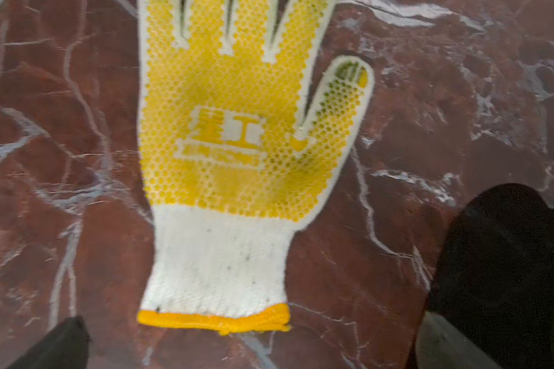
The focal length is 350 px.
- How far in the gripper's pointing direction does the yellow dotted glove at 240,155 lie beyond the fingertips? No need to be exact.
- About 11 cm.
